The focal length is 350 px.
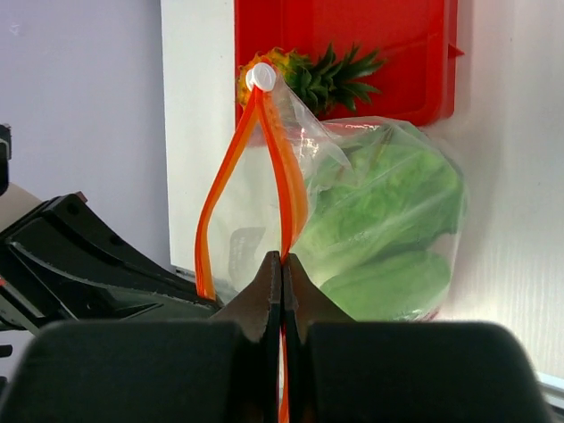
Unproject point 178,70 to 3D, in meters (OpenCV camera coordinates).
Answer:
(-0.227, -0.310, 0.772)

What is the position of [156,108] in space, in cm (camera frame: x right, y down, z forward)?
(-31.1, -25.6, 86.9)

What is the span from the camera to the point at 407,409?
0.029 m

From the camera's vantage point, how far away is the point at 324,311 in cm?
8.4

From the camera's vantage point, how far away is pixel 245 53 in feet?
1.599

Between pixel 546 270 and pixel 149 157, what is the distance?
0.812 meters

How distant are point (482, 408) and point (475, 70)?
0.384m

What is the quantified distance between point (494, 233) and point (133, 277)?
31.9 cm

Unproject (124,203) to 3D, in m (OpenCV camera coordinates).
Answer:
(-0.371, -0.018, 0.825)

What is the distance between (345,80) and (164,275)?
0.291 meters

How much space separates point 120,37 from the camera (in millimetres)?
804

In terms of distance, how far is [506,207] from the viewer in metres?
0.323

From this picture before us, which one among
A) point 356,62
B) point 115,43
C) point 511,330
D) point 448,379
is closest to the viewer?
point 448,379

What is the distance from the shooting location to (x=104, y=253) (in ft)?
0.708

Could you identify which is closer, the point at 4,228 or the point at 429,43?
the point at 4,228

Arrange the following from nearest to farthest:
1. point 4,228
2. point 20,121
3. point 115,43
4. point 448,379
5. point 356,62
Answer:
point 448,379 < point 4,228 < point 356,62 < point 20,121 < point 115,43

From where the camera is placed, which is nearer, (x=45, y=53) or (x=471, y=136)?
(x=471, y=136)

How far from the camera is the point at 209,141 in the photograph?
2.278 feet

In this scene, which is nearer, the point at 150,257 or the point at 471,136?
the point at 471,136

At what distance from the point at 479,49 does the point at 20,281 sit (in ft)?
1.352

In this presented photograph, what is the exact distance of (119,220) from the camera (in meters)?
0.816

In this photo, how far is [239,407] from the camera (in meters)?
0.042

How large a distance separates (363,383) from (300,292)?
6.8cm
